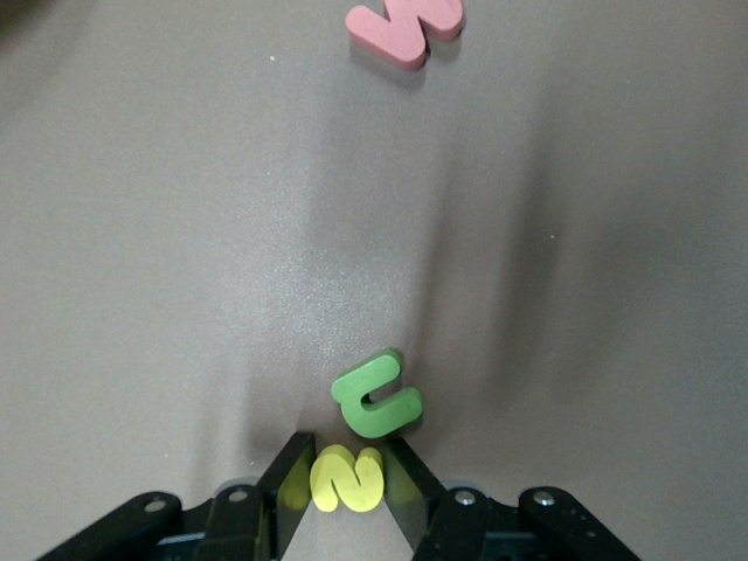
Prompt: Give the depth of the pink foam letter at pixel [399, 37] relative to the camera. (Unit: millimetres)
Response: That's 137 mm.

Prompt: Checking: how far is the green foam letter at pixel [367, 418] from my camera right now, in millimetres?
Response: 145 mm or so.

